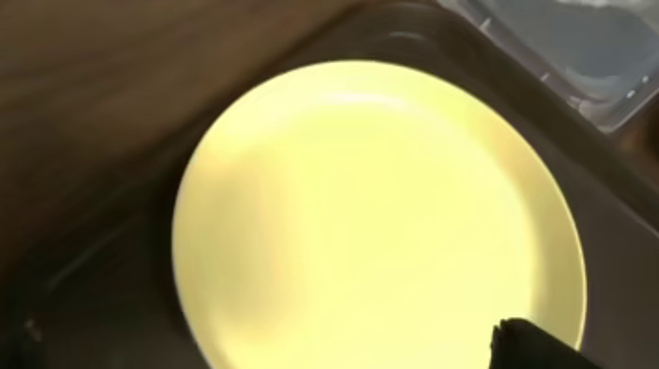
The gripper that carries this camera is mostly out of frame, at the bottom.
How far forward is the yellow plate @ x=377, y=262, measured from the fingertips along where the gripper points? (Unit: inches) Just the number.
6.1
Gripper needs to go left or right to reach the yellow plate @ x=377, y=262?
right
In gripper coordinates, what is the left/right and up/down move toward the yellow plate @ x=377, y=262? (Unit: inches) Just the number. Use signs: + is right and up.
2.1, -3.9
